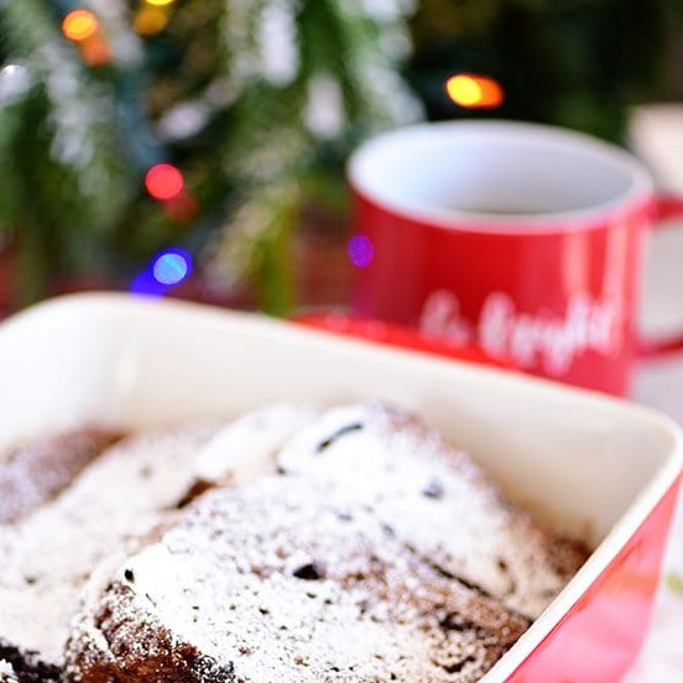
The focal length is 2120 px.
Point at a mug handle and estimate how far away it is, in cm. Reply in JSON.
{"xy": [656, 217], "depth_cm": 61.8}
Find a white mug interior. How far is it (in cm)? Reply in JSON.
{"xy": [496, 175], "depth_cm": 63.0}
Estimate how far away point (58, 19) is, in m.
0.64
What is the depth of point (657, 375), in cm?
65.1
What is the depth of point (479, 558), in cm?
49.0
